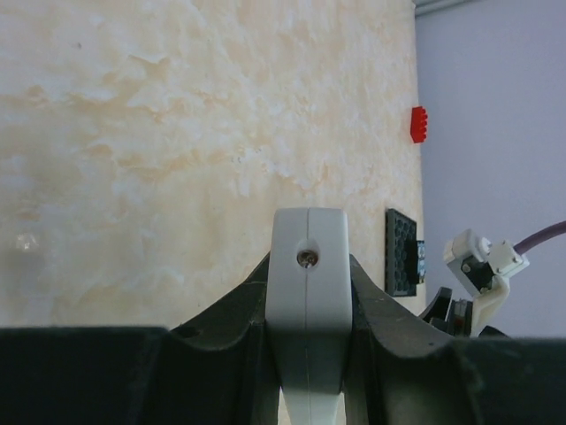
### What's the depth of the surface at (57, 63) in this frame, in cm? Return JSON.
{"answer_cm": 18.1}

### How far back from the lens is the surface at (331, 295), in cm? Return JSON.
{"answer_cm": 8.9}

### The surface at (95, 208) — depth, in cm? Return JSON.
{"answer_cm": 19.2}

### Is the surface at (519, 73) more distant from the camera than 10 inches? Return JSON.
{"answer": true}

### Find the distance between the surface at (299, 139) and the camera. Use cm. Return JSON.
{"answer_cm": 35.8}

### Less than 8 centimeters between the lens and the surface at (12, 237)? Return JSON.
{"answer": false}

